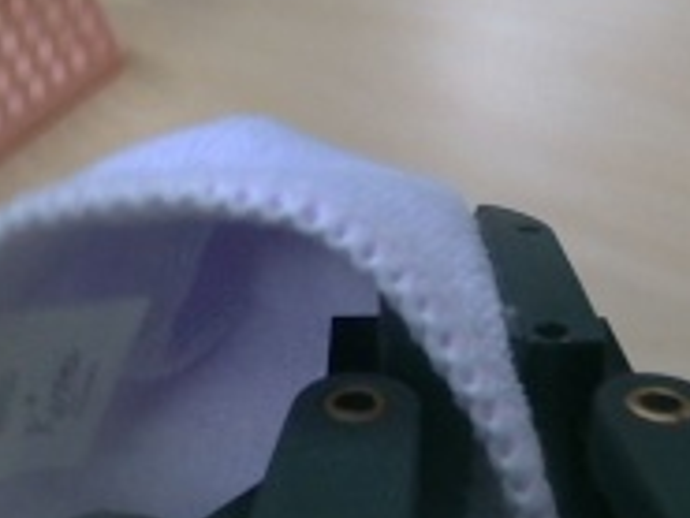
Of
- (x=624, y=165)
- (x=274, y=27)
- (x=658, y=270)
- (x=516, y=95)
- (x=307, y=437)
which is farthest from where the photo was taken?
(x=274, y=27)

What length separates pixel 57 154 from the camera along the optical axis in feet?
1.479

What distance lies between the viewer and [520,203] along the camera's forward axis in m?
0.338

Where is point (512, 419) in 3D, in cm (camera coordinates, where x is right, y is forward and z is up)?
(1.6, 7.5, -1.5)

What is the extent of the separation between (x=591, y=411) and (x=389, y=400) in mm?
17

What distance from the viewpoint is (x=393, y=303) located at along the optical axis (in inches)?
3.10

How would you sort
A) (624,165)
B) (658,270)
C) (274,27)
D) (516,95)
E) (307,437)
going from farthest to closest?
(274,27), (516,95), (624,165), (658,270), (307,437)

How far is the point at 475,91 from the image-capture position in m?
0.397

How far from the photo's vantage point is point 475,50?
16.50 inches

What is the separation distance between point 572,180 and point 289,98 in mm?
165

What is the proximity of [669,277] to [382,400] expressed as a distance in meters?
0.253

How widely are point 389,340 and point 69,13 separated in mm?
437

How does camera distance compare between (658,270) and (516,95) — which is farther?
(516,95)

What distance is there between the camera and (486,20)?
0.436 metres

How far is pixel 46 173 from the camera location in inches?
17.42

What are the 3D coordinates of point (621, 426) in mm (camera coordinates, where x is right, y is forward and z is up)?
(22, 65, -14)

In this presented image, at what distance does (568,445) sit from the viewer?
7.7cm

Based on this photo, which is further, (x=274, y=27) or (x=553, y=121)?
(x=274, y=27)

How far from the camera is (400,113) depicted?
39.9 centimetres

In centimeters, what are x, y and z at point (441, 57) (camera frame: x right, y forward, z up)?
(5.2, 42.2, 10.6)

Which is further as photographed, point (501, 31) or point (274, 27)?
point (274, 27)

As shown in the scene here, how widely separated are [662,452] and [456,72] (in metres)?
0.367

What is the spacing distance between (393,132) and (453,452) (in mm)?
323
